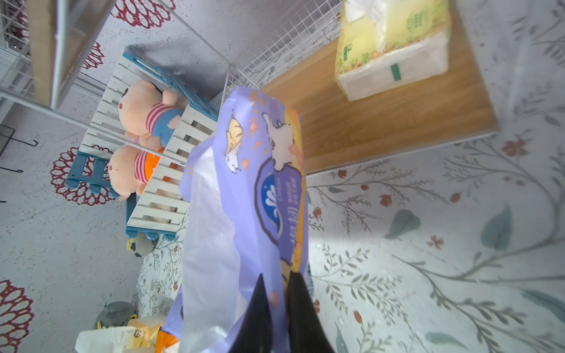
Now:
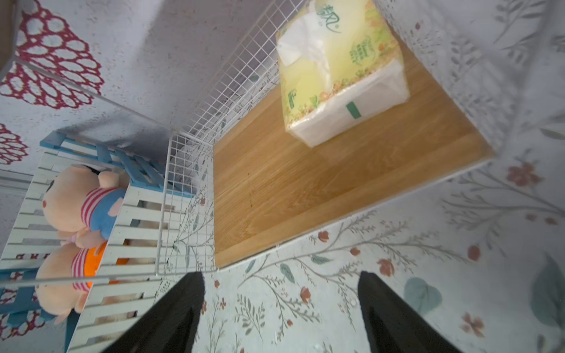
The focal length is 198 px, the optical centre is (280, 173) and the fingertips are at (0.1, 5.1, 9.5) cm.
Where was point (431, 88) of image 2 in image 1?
[469, 66]
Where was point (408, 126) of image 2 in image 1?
[438, 96]
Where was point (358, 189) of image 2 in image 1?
[381, 140]
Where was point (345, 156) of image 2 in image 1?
[378, 112]
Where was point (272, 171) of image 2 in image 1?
[311, 117]
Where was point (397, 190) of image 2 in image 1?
[412, 144]
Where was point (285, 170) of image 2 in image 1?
[322, 117]
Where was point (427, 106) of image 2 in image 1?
[459, 82]
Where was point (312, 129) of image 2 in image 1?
[356, 82]
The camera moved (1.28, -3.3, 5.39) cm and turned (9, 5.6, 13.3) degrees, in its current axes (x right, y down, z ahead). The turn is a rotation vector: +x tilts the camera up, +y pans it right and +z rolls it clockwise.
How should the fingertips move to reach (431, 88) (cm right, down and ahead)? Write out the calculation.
In image 1: (469, 66)
Lens distortion: small, but non-square pixels can throw off triangulation
Depth by eye: about 15.1 cm
Right of the camera: about 11.6 cm
Down from the camera: about -6.1 cm
Offset = (right, down, depth) - fingertips = (11.6, -6.1, 15.1) - (0.1, 5.1, 9.5) = (11.5, -11.2, 5.6) cm
Between the fingers? no
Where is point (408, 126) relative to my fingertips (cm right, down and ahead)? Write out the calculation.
In image 1: (438, 96)
Lens distortion: small, but non-square pixels can throw off triangulation
Depth by eye: about 15.5 cm
Right of the camera: about 10.1 cm
Down from the camera: about -3.4 cm
Offset = (right, down, depth) - fingertips = (10.1, -3.4, 15.5) - (0.1, 5.1, 9.5) = (10.0, -8.5, 6.0) cm
Between the fingers? no
